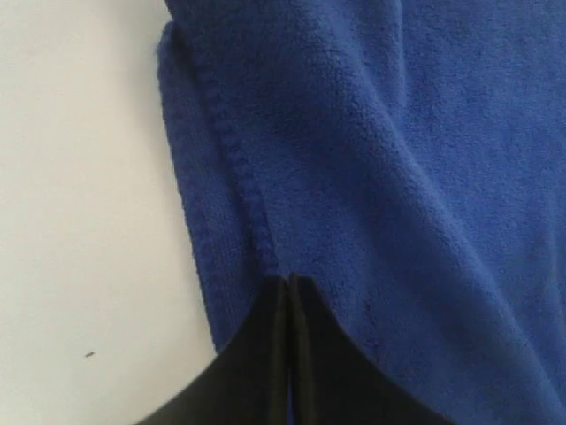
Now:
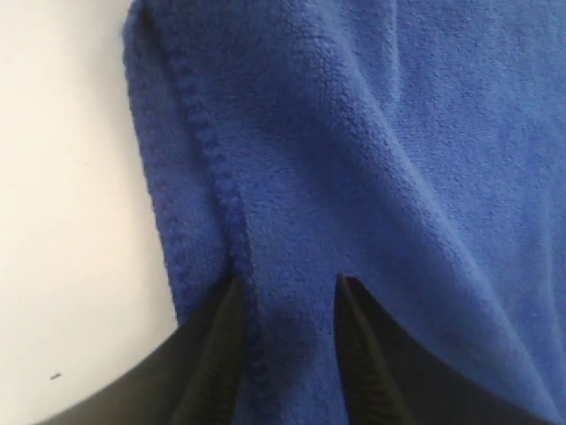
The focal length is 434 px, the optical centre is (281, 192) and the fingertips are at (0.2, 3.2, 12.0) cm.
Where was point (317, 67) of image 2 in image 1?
[329, 78]
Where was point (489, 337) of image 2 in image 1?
[494, 330]
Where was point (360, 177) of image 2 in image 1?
[370, 176]
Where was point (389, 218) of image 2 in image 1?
[398, 214]
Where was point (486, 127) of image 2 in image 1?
[490, 130]
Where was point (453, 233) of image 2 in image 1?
[458, 229]
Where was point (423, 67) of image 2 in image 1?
[429, 75]
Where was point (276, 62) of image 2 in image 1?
[292, 73]
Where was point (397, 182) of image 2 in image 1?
[404, 181]
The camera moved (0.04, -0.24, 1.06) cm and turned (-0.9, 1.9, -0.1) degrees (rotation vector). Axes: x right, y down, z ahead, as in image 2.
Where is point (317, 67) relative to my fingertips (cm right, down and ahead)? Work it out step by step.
Match in image 1: (329, 78)
Lens distortion: small
Corrected for the turn = (329, 78) rotated by (0.9, -1.9, 0.1) degrees = (315, 71)
Shift in y = 71 − 67 = 4 px, too small to triangulate
Depth by eye ≈ 10.2 cm
Right of the camera = (x − centre x) × depth / focal length = (317 − 281) × 10.2 / 434 = 0.8 cm
Down from the camera = (y − centre y) × depth / focal length = (67 − 192) × 10.2 / 434 = -2.9 cm
From the fingertips = (right, down, depth) − fingertips = (0.8, -2.9, 10.2) − (0.2, 3.2, 12.0) = (0.6, -6.1, -1.8) cm
Would closing now pinch that exact spot? no
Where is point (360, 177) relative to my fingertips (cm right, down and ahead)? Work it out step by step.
Match in image 1: (370, 176)
Lens distortion: small
Corrected for the turn = (370, 176) rotated by (0.9, -1.9, 0.1) degrees = (355, 169)
Shift in y = 169 − 177 = -8 px, too small to triangulate
Depth by eye ≈ 11.7 cm
Right of the camera = (x − centre x) × depth / focal length = (360 − 281) × 11.7 / 434 = 2.1 cm
Down from the camera = (y − centre y) × depth / focal length = (177 − 192) × 11.7 / 434 = -0.4 cm
From the fingertips = (right, down, depth) − fingertips = (2.1, -0.4, 11.7) − (0.2, 3.2, 12.0) = (1.9, -3.6, -0.3) cm
Would closing now pinch that exact spot? no
